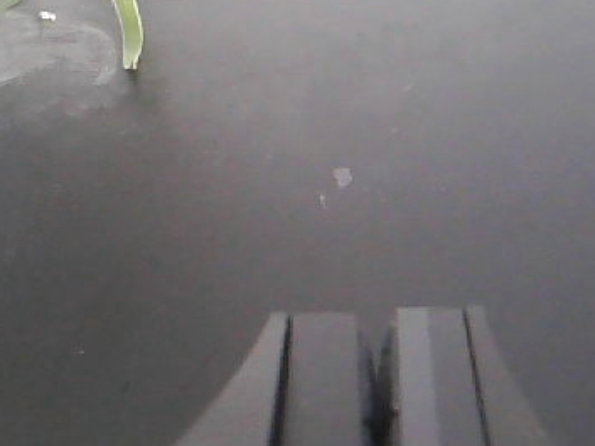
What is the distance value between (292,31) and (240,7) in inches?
2.20

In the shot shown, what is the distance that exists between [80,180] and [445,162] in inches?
6.89

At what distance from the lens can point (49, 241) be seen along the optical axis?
0.38 m

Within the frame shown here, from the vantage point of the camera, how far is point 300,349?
0.11 metres

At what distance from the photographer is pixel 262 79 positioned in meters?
0.45

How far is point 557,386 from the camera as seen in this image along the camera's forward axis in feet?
0.86

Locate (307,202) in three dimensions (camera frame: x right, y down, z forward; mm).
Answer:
(5, -9, 363)

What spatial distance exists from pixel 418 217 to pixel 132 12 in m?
0.24

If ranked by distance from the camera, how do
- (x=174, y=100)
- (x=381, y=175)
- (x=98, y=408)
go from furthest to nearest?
(x=174, y=100) → (x=381, y=175) → (x=98, y=408)

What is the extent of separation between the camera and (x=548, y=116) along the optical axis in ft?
1.23

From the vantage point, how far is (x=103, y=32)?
1.750ft

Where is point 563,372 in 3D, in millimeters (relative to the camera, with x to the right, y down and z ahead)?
(86, 49, 267)

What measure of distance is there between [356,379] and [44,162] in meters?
0.35

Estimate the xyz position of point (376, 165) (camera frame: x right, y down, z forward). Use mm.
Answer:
(36, -26, 372)

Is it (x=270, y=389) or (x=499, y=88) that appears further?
(x=499, y=88)

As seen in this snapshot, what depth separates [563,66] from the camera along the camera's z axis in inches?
15.86

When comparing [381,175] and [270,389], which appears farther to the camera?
[381,175]

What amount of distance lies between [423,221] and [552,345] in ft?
0.27

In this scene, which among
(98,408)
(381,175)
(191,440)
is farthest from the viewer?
(381,175)

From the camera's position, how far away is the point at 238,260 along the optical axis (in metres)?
0.34

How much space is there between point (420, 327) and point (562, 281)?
0.20 metres

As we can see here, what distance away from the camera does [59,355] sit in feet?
1.05
